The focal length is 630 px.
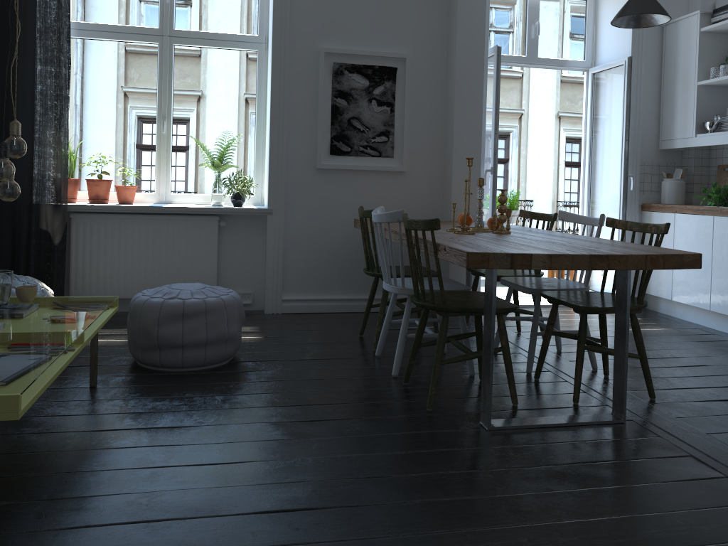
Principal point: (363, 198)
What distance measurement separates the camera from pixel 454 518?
181cm

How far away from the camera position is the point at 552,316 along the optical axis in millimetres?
3111

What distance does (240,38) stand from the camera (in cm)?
497

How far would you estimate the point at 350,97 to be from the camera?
4.68 meters

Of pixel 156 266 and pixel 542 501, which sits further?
pixel 156 266

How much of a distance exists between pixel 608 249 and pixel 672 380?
1.05 meters

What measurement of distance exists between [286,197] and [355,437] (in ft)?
8.10

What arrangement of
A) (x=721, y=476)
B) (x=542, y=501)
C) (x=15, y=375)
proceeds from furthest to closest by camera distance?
(x=15, y=375), (x=721, y=476), (x=542, y=501)

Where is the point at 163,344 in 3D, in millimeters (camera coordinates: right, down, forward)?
(-988, 719, 3080)

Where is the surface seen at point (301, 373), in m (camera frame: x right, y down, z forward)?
(-0.32, 0.88, 3.14)

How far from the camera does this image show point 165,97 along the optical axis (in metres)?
4.85

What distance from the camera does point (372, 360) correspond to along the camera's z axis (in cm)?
343

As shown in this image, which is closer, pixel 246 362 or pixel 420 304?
pixel 420 304

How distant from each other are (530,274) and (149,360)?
2236mm

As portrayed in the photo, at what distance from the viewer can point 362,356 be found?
3494 mm

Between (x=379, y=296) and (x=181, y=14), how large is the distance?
8.78 feet

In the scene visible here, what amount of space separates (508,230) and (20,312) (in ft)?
22.9

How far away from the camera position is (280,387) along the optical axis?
293cm

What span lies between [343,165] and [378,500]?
2.99 metres

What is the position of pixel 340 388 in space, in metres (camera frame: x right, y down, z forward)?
(-0.11, 0.89, 2.93)

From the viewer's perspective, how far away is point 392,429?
2.47 metres

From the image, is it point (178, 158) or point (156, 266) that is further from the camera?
point (178, 158)

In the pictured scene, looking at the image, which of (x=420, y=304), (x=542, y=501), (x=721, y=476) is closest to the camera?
(x=542, y=501)
